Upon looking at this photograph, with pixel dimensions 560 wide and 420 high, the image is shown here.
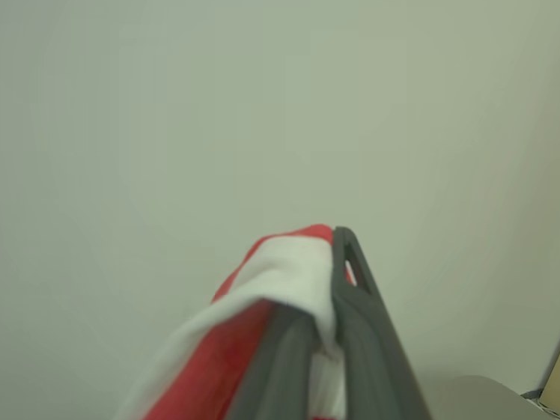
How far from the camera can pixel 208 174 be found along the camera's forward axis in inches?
15.22

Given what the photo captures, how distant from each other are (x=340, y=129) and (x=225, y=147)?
0.13 meters

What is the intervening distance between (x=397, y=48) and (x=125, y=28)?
27.9 centimetres

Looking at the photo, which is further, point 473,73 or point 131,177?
point 473,73

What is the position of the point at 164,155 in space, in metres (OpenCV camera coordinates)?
(-0.108, -0.051, 0.366)

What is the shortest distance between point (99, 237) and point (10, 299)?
0.332ft

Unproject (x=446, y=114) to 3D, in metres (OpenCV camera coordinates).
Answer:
(0.216, -0.124, 0.469)

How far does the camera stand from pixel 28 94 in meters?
0.32

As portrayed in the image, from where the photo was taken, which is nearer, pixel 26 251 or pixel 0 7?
pixel 0 7

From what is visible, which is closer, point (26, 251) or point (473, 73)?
point (26, 251)

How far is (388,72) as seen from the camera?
421 mm

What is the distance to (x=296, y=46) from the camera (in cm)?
37.8

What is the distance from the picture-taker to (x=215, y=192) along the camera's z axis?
1.296 ft

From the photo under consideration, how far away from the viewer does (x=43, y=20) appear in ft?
1.01

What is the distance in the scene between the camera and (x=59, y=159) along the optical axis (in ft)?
1.11

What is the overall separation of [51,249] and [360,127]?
1.121 ft

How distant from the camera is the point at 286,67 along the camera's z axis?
38.0cm

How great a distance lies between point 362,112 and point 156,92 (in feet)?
0.72

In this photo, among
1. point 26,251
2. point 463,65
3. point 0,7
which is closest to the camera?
point 0,7

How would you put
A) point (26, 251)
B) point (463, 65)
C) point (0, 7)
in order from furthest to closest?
point (463, 65), point (26, 251), point (0, 7)

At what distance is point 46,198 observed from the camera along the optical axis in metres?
0.34

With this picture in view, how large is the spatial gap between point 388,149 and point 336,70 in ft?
0.39

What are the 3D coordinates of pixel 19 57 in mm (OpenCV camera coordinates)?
(-205, -121, 311)
